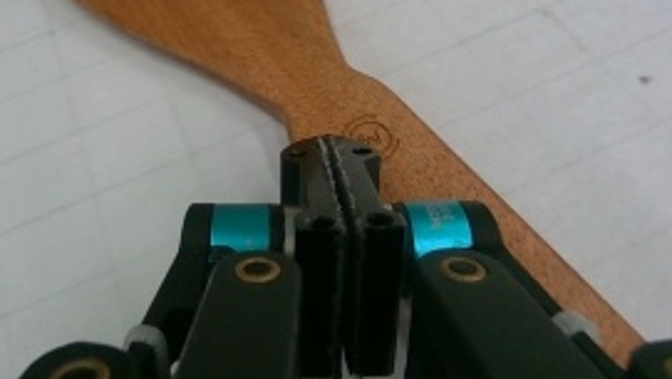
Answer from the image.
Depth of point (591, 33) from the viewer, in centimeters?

13.2 centimeters

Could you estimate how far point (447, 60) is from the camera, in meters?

0.130 meters

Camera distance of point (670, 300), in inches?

4.0 inches

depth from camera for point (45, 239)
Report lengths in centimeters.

11.1 centimeters

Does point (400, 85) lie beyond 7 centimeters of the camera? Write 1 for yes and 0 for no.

1

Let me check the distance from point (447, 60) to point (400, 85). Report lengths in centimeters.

1.3 centimeters

